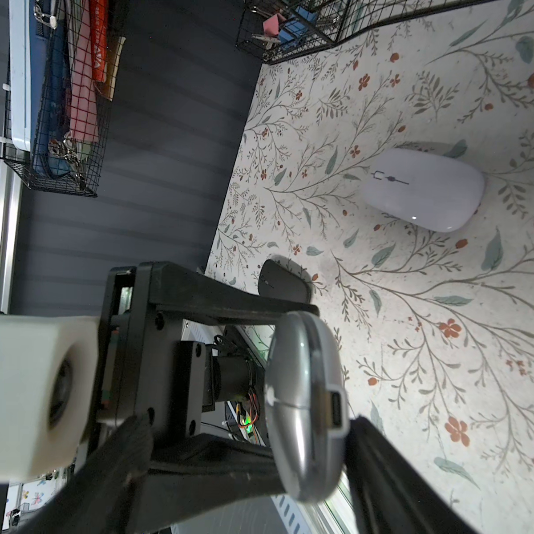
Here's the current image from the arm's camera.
the white mouse actual length = 10.0 centimetres
